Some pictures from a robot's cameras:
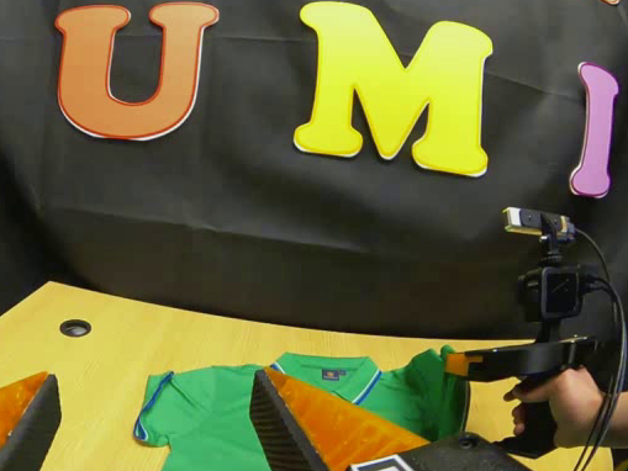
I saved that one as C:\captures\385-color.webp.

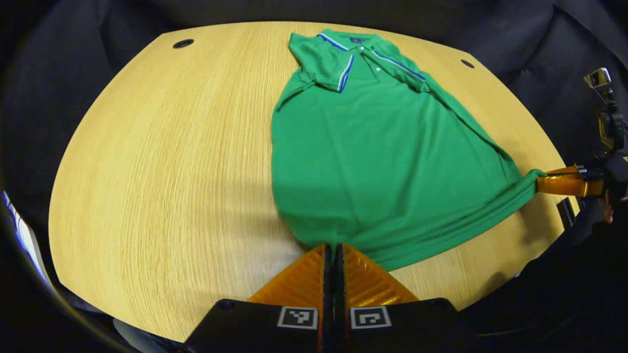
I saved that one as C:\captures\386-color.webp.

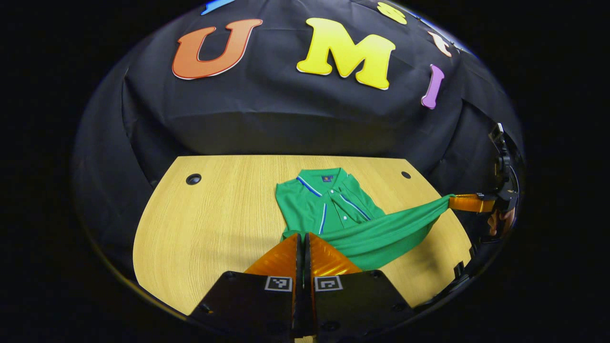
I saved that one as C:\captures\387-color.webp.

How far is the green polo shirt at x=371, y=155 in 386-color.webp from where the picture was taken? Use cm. approximately 24.1 cm
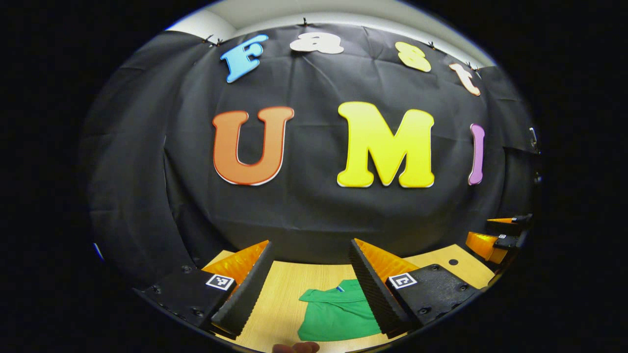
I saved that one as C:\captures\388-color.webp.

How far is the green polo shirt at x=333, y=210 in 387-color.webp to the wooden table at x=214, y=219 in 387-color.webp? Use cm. approximately 29.4 cm
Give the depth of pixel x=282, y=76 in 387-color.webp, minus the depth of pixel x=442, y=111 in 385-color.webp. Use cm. -26.4 cm
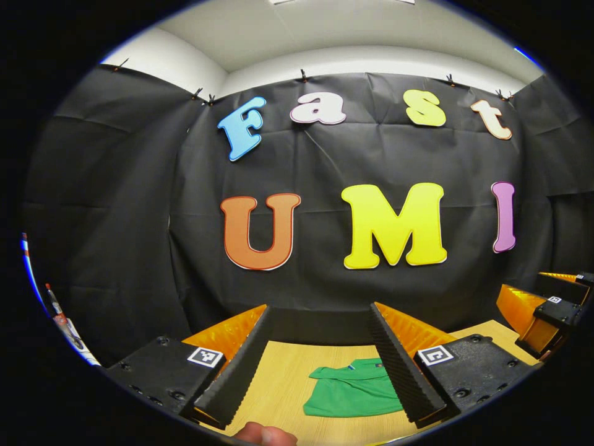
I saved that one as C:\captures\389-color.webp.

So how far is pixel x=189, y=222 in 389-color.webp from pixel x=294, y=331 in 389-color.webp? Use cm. approximately 59.4 cm
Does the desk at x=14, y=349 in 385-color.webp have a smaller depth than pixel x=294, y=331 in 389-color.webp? yes
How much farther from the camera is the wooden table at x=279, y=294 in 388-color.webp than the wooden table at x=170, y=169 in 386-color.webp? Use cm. 12.1 cm
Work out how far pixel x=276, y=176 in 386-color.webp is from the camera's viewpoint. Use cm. approximately 21.5 cm
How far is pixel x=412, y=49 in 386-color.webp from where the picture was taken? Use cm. approximately 46.3 cm
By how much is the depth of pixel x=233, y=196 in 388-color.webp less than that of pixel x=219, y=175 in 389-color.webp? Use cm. 28.7 cm
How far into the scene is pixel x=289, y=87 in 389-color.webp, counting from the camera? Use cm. approximately 72.2 cm
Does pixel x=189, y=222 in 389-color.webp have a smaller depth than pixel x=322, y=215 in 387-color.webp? no
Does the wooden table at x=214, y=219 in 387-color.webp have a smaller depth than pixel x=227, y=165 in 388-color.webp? yes
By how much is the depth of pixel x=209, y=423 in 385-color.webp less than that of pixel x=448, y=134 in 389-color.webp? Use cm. 9.8 cm
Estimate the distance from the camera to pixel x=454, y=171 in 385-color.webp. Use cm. approximately 64.9 cm
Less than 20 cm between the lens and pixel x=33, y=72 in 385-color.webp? no
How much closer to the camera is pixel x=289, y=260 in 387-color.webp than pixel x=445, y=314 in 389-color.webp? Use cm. 36.9 cm
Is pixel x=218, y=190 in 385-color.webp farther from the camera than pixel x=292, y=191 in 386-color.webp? yes
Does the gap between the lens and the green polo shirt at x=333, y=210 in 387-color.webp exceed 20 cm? yes
